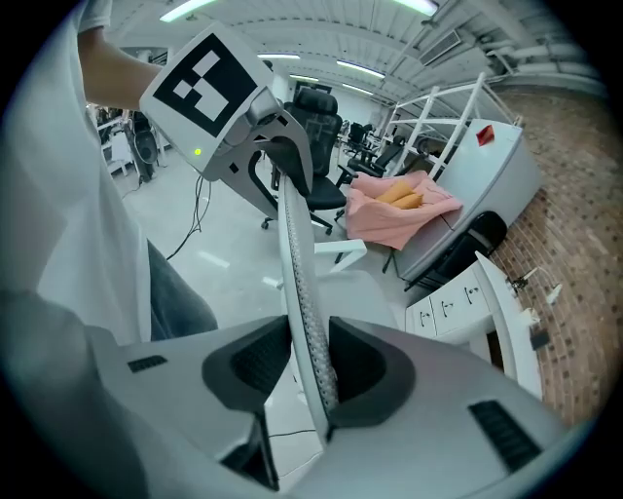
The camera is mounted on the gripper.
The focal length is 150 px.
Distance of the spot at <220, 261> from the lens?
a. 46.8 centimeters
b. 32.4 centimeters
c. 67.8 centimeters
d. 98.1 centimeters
d. 98.1 centimeters
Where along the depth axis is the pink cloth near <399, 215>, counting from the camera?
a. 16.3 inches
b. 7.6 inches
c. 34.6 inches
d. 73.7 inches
c. 34.6 inches
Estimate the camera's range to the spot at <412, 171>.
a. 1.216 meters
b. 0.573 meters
a. 1.216 meters
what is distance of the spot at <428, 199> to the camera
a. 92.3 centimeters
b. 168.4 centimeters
a. 92.3 centimeters
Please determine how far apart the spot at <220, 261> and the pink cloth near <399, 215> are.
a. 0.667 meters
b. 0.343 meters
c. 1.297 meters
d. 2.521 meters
c. 1.297 meters
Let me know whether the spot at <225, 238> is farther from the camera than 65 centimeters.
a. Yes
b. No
a. Yes
